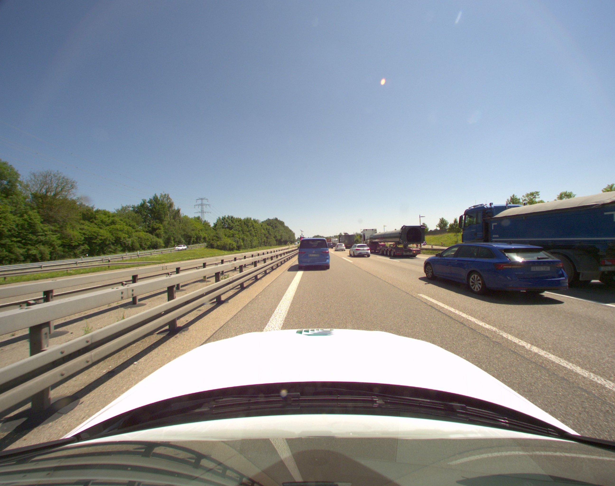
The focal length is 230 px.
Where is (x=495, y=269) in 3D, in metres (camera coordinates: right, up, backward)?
(4.72, -0.70, -5.90)

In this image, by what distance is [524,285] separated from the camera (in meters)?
5.37

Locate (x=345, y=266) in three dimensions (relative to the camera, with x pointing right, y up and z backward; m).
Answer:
(2.21, -1.59, -14.96)

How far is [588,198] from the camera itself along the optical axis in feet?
23.1

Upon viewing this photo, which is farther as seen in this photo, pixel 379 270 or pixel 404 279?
pixel 379 270

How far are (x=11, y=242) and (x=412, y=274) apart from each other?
45.9 metres

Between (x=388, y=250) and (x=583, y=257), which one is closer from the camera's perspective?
(x=583, y=257)

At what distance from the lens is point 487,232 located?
10.9 meters

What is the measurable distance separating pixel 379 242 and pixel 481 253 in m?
30.3

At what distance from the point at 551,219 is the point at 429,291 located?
197 inches

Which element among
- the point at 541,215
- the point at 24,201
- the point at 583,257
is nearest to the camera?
the point at 583,257

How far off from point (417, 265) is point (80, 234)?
53.1 meters

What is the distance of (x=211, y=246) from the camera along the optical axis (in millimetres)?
69853

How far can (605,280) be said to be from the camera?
25.4ft

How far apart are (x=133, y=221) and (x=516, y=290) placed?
78907 millimetres

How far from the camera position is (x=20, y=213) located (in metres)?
32.2

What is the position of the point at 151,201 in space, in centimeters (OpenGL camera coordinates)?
(-4712, 1171, -6768)

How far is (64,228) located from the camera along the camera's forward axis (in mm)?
37366

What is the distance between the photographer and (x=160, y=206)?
67925 millimetres

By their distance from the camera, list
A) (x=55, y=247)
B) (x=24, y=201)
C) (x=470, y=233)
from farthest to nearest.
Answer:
(x=55, y=247) > (x=24, y=201) > (x=470, y=233)

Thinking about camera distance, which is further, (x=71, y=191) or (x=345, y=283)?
(x=71, y=191)

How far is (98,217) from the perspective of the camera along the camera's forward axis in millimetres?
46243

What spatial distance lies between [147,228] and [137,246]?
1259cm
